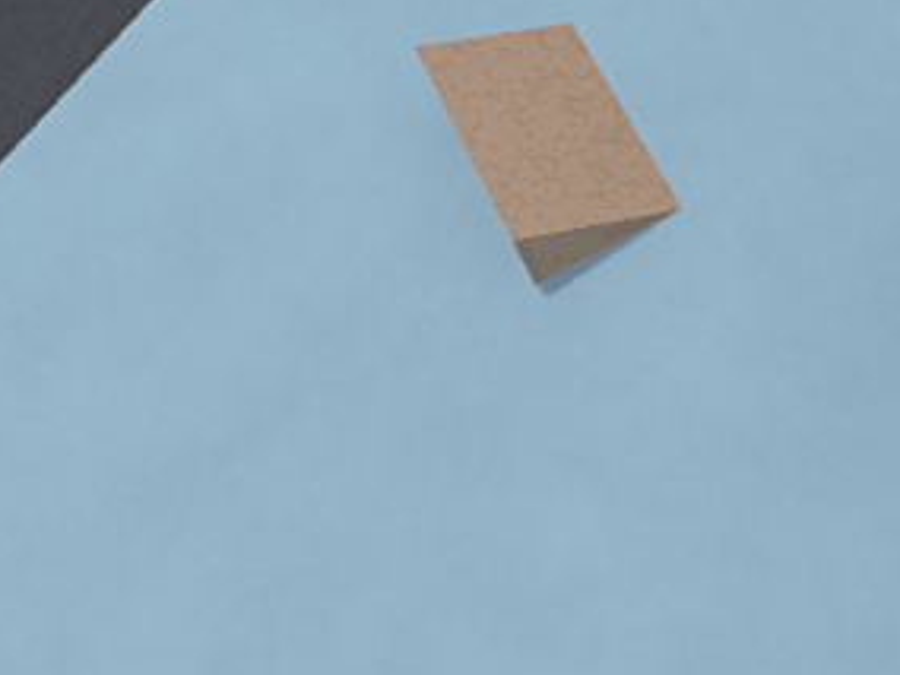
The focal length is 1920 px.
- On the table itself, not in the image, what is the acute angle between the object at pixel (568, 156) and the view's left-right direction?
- Approx. 70°.
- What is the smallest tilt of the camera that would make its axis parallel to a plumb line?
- Approx. 38°.
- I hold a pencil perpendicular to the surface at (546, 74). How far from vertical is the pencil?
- Approx. 25°.
